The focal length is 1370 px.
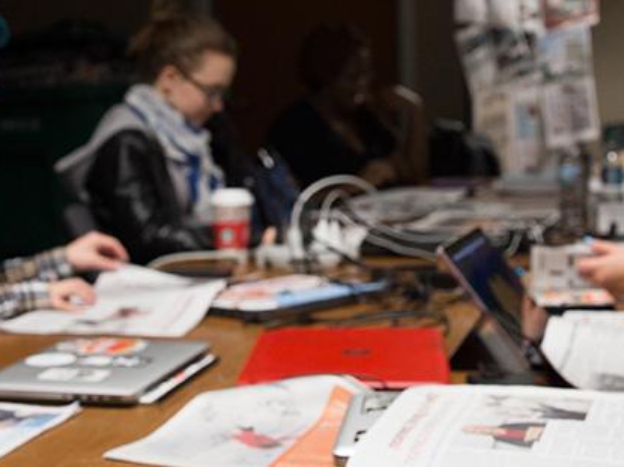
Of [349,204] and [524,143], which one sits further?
[524,143]

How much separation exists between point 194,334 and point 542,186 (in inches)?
81.7

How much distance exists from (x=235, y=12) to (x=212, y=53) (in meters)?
2.53

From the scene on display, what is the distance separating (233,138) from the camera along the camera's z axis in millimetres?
4205

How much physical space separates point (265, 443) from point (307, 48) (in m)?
3.63

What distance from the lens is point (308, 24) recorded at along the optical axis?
20.1 ft

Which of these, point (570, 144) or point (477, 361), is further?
point (570, 144)

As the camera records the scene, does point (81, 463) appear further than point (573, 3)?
No

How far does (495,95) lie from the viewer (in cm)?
574

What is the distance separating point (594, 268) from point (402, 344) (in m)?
0.57

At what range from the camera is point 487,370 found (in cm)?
190

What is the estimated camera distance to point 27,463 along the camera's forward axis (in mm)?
1495

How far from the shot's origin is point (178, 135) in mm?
3676

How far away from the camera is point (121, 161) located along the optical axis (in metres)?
3.45

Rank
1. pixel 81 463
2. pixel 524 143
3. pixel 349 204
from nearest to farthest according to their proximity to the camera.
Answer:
1. pixel 81 463
2. pixel 349 204
3. pixel 524 143

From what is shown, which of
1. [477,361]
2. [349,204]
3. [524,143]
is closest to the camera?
[477,361]

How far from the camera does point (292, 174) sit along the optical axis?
505cm

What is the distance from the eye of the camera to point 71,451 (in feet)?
5.05

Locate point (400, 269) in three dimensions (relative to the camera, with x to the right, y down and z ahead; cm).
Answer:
(18, 7, 281)

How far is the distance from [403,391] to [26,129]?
4.07m

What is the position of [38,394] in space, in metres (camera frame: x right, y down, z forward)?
(-0.35, 0.21, 1.77)

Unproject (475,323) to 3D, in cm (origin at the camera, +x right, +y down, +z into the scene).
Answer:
(27, 15, 224)

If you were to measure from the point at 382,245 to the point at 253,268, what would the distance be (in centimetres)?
32
